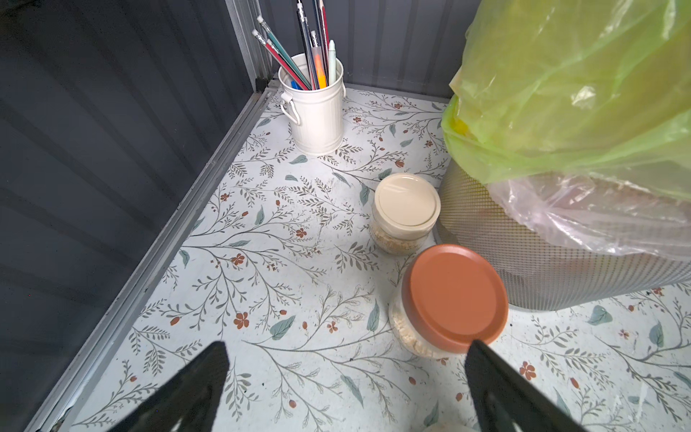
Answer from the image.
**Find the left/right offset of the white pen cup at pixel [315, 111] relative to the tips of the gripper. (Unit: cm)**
left: 4.3 cm

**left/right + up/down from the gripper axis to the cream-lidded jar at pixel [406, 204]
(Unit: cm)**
right: 7.3 cm / down: 3.1 cm

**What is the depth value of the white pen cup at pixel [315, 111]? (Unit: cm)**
35.2 cm

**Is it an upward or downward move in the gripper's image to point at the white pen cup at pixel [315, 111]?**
up

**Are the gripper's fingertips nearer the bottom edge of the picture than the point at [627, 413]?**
no

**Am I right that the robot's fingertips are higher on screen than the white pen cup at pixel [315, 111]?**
no

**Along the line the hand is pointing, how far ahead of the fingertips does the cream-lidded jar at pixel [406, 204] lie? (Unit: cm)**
19.9 cm

